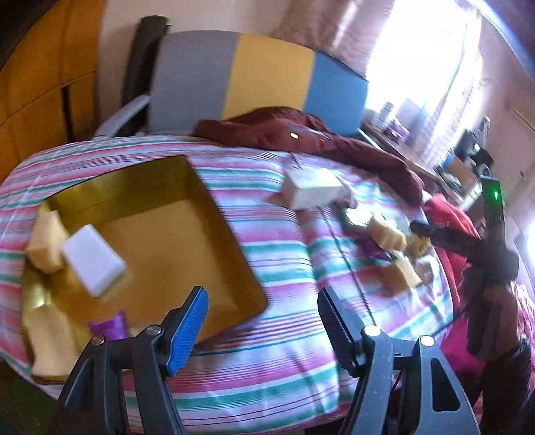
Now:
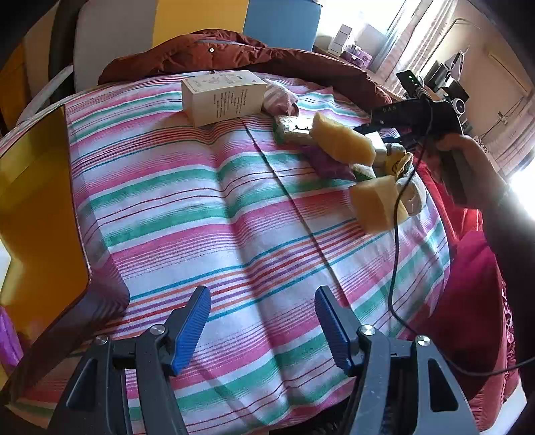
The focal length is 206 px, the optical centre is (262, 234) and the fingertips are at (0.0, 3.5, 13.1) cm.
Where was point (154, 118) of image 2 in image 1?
[259, 193]
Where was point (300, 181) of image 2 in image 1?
[357, 260]
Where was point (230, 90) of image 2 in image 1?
[320, 188]
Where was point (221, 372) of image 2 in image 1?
[301, 370]
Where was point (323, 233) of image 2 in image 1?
[369, 294]
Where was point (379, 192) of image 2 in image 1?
[405, 270]
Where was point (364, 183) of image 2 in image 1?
[395, 262]
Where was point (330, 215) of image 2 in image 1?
[374, 283]
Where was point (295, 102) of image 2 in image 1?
[355, 197]
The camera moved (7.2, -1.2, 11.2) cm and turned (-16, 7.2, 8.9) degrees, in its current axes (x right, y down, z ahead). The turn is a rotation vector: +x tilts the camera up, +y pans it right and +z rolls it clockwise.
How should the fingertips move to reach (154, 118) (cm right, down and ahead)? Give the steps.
Match in image 1: (259, 193)
Lens distortion: too large to triangulate
Depth ≈ 20.5 cm
Right of the camera ≈ -13.7 cm
Down from the camera ≈ -14.7 cm
From the fingertips = (right, down, depth) − fingertips = (-13.7, -14.7, 20.5) − (0.0, 3.5, 13.1) = (-13.7, -18.2, 7.4) cm
Is that point where the fingertips would close? no
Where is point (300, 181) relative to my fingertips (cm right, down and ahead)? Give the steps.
Match in image 1: (357, 260)
Lens distortion: too large to triangulate
Depth ≈ 21.1 cm
Right of the camera ≈ 3.9 cm
Down from the camera ≈ -5.6 cm
From the fingertips = (right, down, depth) − fingertips = (3.9, -5.6, 21.1) − (0.0, 3.5, 13.1) = (3.9, -9.1, 8.0) cm
Is that point where the fingertips would close? no
